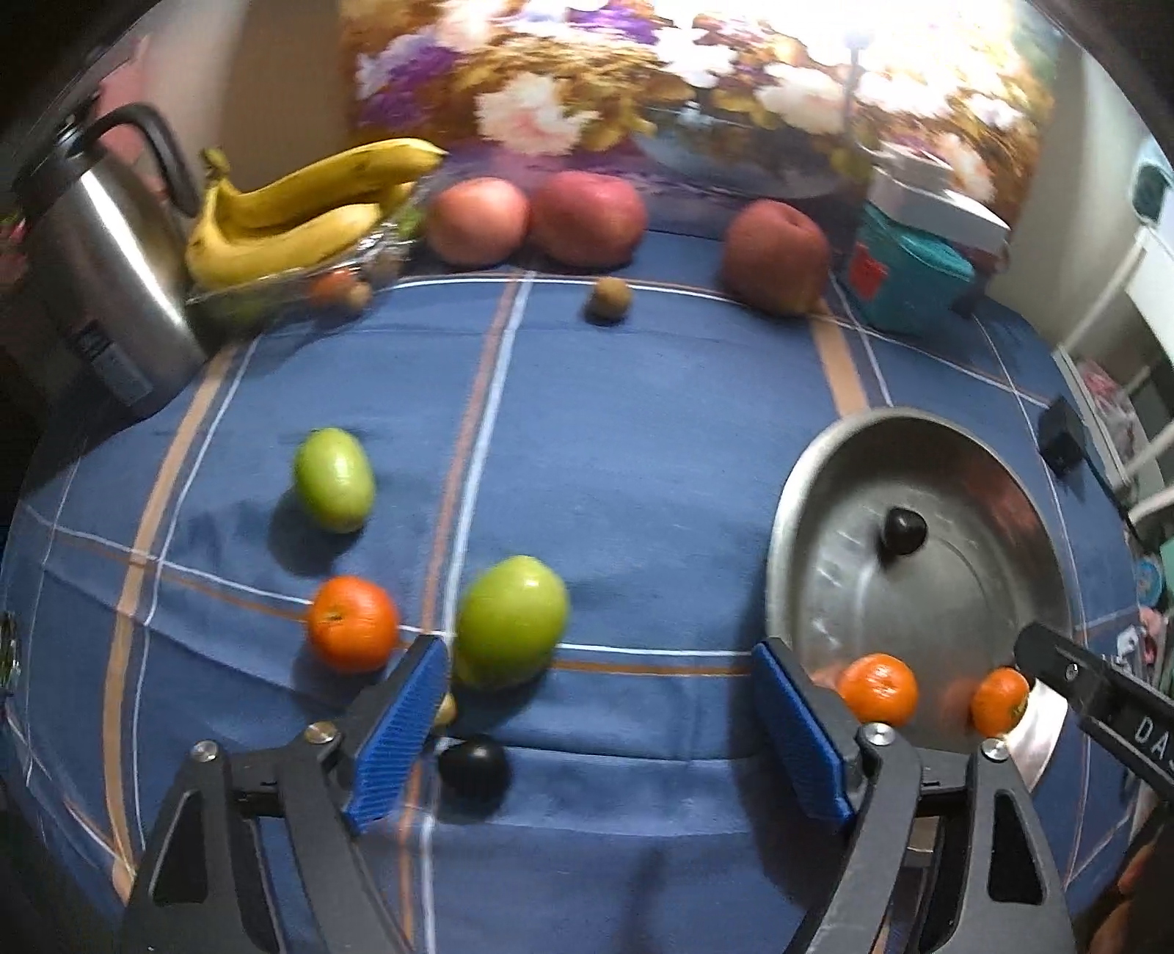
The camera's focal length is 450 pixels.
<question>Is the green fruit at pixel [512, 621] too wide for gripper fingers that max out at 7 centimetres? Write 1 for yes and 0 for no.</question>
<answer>0</answer>
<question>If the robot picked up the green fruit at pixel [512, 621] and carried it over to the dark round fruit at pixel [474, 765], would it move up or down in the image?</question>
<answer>down</answer>
